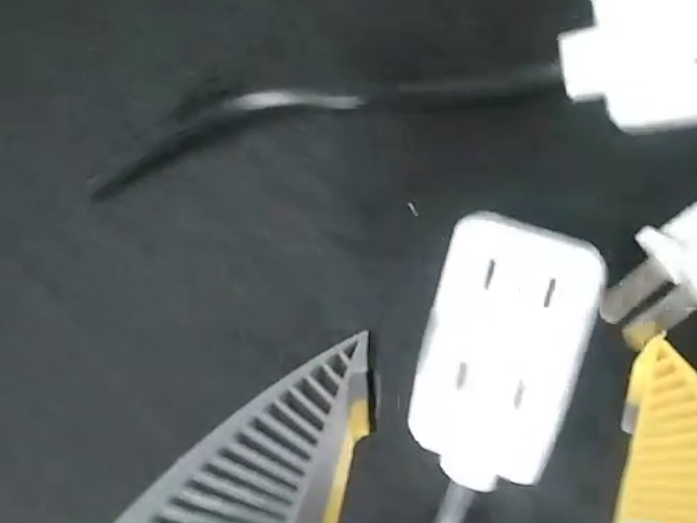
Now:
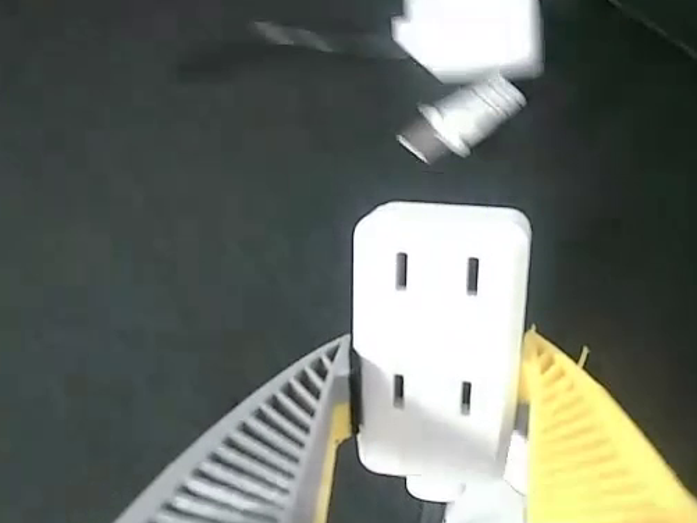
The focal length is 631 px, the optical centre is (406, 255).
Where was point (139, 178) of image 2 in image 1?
[20, 385]
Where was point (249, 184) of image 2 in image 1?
[219, 381]
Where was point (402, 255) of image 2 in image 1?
moved
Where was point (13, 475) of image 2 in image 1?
out of view
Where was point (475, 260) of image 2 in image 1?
moved
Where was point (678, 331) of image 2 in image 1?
out of view
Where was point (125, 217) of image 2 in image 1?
[18, 455]
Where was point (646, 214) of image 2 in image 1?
out of view
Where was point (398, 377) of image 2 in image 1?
moved
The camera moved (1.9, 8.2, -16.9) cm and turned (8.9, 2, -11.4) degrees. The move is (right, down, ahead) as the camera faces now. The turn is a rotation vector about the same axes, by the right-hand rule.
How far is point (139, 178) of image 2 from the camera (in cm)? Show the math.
Match in image 1: (20, 385)
Lens distortion: small
Without the rotation = (20, 385) rotated by (-8.9, -2, 11.4) degrees = (-55, 407)
Parallax in y = 407 - 178 = 229 px
Pixels from centre = 407 - 255 = 152 px
Depth = (focal length * move down - pixels from centre * move ahead) / parallax = (631 * 8.2 - 152 * (-16.9)) / 229 = (5174.2 - (-2568.8)) / 229 = 7743 / 229 = 33.8 cm
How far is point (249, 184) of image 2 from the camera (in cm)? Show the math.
Match in image 1: (219, 381)
Lens distortion: small
Without the rotation = (219, 381) rotated by (-8.9, -2, 11.4) degrees = (154, 444)
Parallax in y = 444 - 184 = 260 px
Pixels from centre = 444 - 255 = 189 px
Depth = (focal length * move down - pixels from centre * move ahead) / parallax = (631 * 8.2 - 189 * (-16.9)) / 260 = (5174.2 - (-3194.1)) / 260 = 8368.3 / 260 = 32.2 cm
